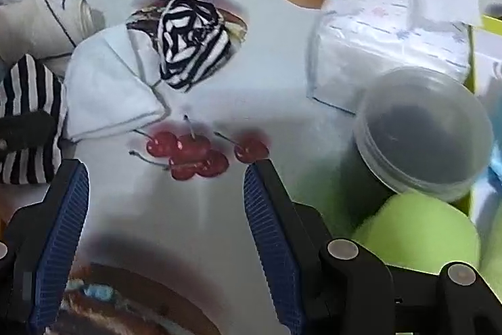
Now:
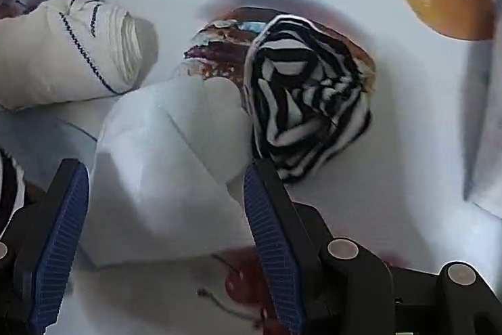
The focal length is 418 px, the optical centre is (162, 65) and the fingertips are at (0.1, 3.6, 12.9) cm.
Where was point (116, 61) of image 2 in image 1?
[77, 24]
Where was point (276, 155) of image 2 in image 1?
[172, 68]
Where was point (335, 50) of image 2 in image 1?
[206, 8]
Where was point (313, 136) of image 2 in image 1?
[192, 55]
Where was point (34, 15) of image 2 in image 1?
[26, 0]
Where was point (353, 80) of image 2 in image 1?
[215, 22]
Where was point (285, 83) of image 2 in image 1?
[178, 31]
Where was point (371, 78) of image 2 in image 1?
[243, 33]
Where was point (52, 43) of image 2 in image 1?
[38, 15]
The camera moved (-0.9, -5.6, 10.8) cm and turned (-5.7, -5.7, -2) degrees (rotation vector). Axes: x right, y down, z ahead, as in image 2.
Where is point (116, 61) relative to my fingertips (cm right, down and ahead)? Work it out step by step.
In image 1: (77, 24)
Lens distortion: small
Corrected for the turn = (77, 24) rotated by (5.7, 5.7, 2) degrees = (121, -20)
Shift in y = -20 - 61 = -81 px
Pixels from centre = -20 - 65 = -85 px
Depth = (focal length * move down - pixels from centre * move ahead) / shift = (418 * (-5.6) - (-85) * 10.8) / (-81) = (-2340.8 - (-918)) / (-81) = -1422.8 / (-81) = 17.6 cm
Right of the camera = (x - centre x) * depth / focal length = (116 - 162) * 17.6 / 418 = -1.9 cm
Down from the camera = (y - centre y) * depth / focal length = (61 - 65) * 17.6 / 418 = -0.2 cm
From the fingertips = (right, down, depth) - fingertips = (-1.9, -0.2, 17.6) - (0.1, 3.6, 12.9) = (-2.0, -3.8, 4.7) cm
Between the fingers? no
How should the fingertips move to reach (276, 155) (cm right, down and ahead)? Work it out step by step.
In image 1: (172, 68)
Lens distortion: small
Corrected for the turn = (172, 68) rotated by (5.7, 5.7, 2) degrees = (215, 27)
Shift in y = 27 - 155 = -128 px
Pixels from centre = 27 - 65 = -38 px
Depth = (focal length * move down - pixels from centre * move ahead) / shift = (418 * (-5.6) - (-38) * 10.8) / (-128) = (-2340.8 - (-410.4)) / (-128) = -1930.4 / (-128) = 15.1 cm
Right of the camera ≈ 4.3 cm
Down from the camera ≈ 3.4 cm
From the fingertips = (right, down, depth) - fingertips = (4.3, 3.4, 15.1) - (0.1, 3.6, 12.9) = (4.2, -0.2, 2.2) cm
Between the fingers? no
